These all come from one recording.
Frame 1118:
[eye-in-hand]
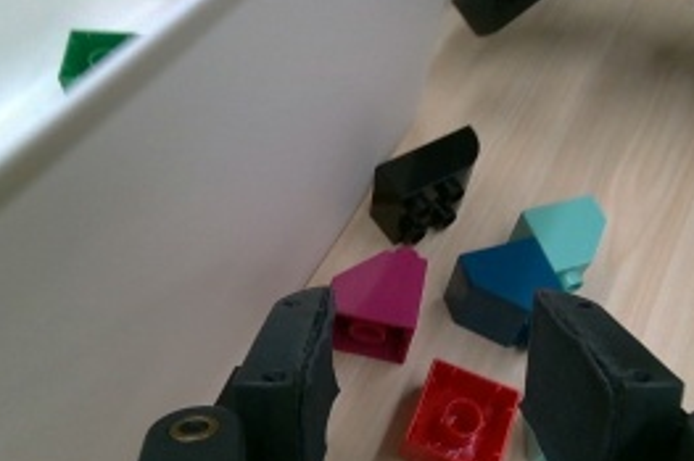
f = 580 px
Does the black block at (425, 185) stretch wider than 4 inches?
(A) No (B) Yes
(A)
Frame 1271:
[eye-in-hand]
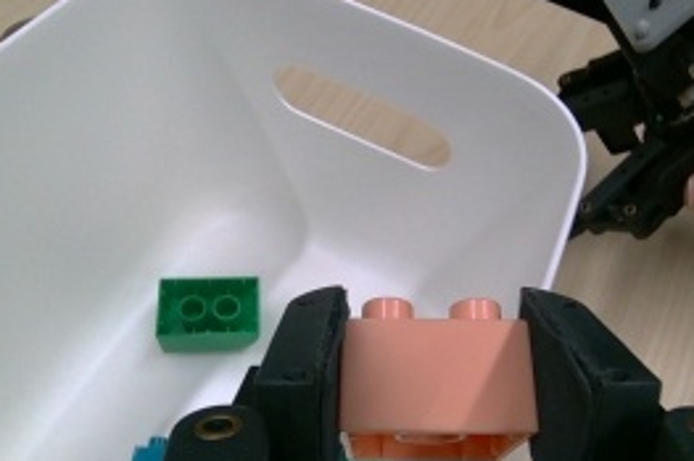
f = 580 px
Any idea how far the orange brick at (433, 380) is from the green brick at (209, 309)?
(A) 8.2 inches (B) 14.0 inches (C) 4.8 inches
(A)
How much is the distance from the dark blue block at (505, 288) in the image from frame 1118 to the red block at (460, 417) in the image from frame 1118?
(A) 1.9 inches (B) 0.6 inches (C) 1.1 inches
(A)
